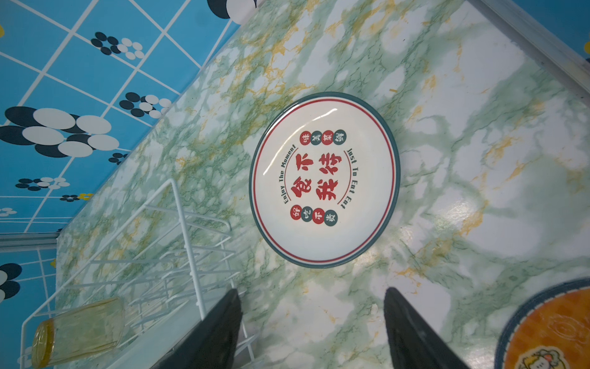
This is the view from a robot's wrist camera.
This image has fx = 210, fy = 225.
how far away is the spot at pixel (98, 217) from the camera in this shot
Tell me briefly.
The spot at pixel (98, 217) sits 601mm from the camera.
Guess how far the spot at pixel (97, 77) is from the lens. Use a full sentence.
The estimated depth of the spot at pixel (97, 77) from the camera is 437mm.
Camera-to-spot at pixel (414, 203) range? Use a full sentence.
The distance from the camera to the spot at pixel (414, 203) is 210mm.
Looking from the camera, how much further away is the spot at pixel (119, 75) than the spot at pixel (379, 200)? Use a full sentence.
Along the viewing axis, the spot at pixel (119, 75) lies beyond the spot at pixel (379, 200) by 230mm.
The spot at pixel (352, 43) — depth? Use a full sentence.
The range from the camera to the spot at pixel (352, 43) is 273mm.
